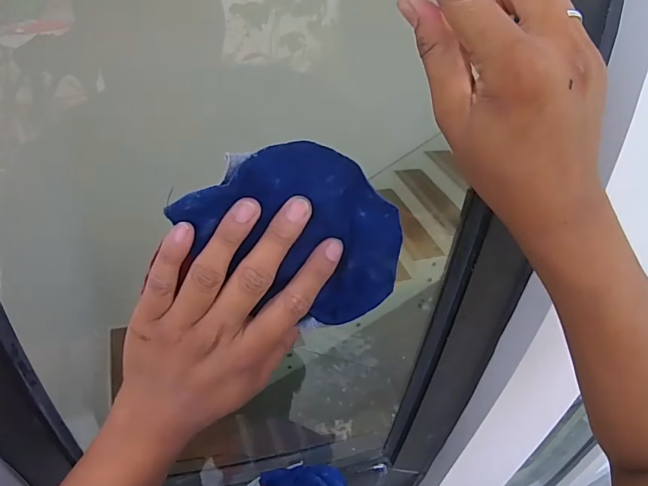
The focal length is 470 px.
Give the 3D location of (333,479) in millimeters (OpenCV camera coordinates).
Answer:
(9, 275, 496)

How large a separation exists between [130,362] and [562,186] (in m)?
0.26

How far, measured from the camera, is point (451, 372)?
0.44m

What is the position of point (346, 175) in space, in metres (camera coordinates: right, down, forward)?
(0.012, -0.038, 0.261)

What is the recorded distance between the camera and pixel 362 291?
31.3 cm

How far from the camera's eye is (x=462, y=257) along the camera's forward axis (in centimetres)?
35.2

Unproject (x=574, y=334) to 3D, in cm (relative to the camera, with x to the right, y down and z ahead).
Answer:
(14.6, 5.6, 24.4)

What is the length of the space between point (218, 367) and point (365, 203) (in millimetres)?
132

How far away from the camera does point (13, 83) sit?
2.27m

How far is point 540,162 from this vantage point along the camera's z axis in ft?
0.58

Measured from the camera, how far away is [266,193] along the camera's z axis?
0.26 m

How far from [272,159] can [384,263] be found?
4.04 inches

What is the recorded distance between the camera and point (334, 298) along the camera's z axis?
1.027 ft

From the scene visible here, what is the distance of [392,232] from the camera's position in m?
0.28

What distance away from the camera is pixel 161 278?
0.25 metres
